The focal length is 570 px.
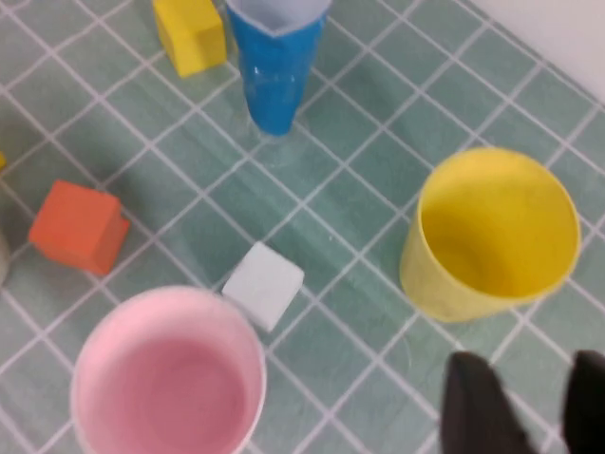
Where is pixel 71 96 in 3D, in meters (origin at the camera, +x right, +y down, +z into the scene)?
(-0.155, -0.088, 0.389)

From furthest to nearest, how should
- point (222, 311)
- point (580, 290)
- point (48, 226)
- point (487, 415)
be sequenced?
1. point (580, 290)
2. point (48, 226)
3. point (222, 311)
4. point (487, 415)

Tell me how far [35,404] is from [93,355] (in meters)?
0.098

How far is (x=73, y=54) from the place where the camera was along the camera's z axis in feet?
1.316

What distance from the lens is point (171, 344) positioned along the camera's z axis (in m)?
0.307

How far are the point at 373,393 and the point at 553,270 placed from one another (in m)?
0.122

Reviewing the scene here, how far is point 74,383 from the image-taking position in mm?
237

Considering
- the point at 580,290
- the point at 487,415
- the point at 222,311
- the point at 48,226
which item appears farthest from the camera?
the point at 580,290

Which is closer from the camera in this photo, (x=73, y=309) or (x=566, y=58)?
(x=73, y=309)

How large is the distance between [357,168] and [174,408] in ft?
0.629

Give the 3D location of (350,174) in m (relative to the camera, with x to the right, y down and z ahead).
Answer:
(0.033, -0.036, 0.388)

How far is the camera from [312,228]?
0.370 meters

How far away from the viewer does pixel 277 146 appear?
0.390 metres

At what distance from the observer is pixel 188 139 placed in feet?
1.265

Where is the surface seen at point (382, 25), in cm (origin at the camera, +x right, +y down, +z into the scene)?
(6.0, -15.1, 43.5)

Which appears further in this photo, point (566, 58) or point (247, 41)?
point (566, 58)

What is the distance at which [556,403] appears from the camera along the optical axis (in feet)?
1.131

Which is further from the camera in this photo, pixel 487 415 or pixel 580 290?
pixel 580 290

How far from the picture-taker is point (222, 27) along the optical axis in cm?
38.2

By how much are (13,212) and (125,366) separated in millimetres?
139

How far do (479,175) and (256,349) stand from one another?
0.512ft

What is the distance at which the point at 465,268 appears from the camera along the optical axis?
363 millimetres

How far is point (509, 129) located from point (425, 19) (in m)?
0.107
